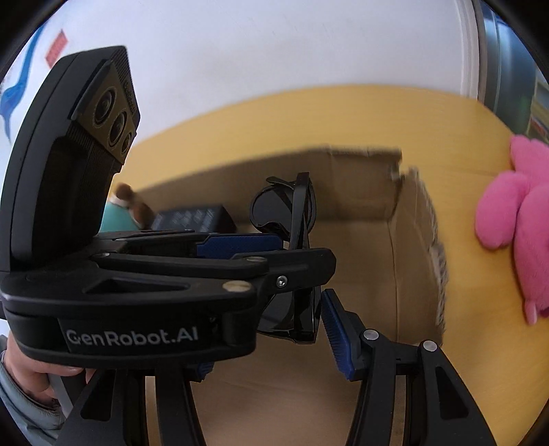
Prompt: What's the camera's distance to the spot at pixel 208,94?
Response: 52.1 cm

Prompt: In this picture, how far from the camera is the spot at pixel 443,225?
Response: 17.3 cm

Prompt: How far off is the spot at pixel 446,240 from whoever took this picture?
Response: 16.3 cm

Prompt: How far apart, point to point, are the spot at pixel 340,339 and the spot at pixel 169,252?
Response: 9.6 cm

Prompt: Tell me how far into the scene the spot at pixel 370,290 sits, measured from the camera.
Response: 15.9 cm

